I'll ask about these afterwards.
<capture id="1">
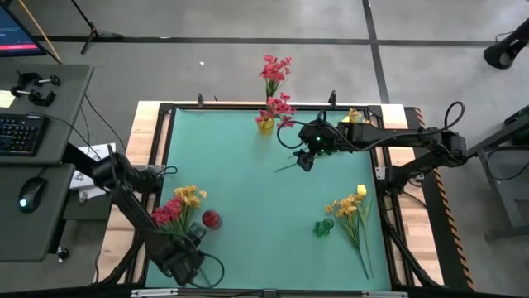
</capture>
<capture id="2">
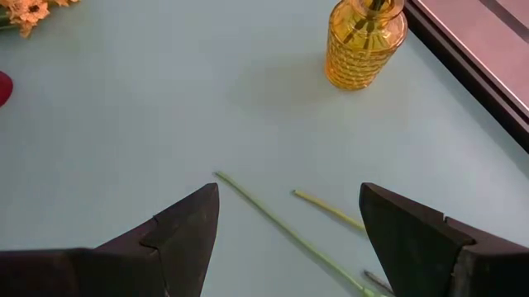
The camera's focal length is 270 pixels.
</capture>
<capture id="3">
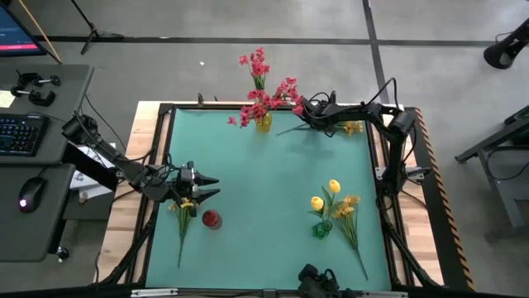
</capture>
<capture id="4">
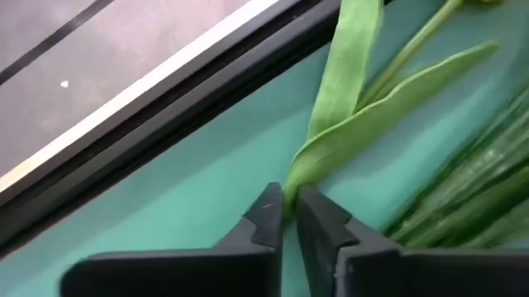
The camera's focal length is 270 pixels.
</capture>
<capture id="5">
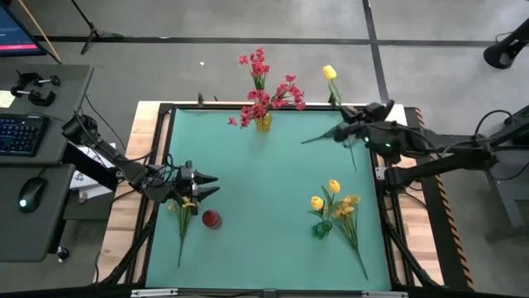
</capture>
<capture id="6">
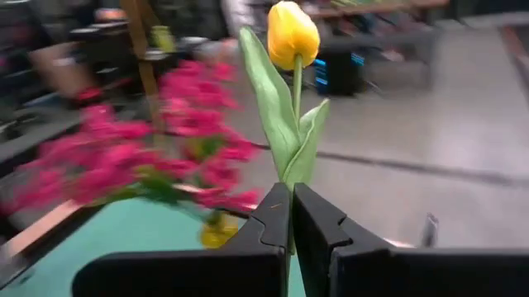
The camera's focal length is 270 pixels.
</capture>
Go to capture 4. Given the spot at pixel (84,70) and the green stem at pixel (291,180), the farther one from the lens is the spot at pixel (84,70).
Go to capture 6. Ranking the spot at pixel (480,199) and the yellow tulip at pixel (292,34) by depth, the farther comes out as the spot at pixel (480,199).
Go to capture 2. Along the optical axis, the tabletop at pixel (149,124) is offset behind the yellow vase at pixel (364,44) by 6.3 cm.
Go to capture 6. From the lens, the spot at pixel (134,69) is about 231.1 cm away.
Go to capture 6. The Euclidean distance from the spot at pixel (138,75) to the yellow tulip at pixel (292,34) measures 258.8 cm.
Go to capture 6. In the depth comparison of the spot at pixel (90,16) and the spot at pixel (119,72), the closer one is the spot at pixel (119,72).
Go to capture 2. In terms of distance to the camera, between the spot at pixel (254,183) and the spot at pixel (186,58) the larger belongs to the spot at pixel (186,58).
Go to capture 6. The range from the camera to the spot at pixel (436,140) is 211.8 cm.
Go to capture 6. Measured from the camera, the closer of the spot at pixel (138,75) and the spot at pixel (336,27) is the spot at pixel (138,75).
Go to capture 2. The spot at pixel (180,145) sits 29.4 cm from the camera.
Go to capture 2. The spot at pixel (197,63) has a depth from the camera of 33.0 cm.
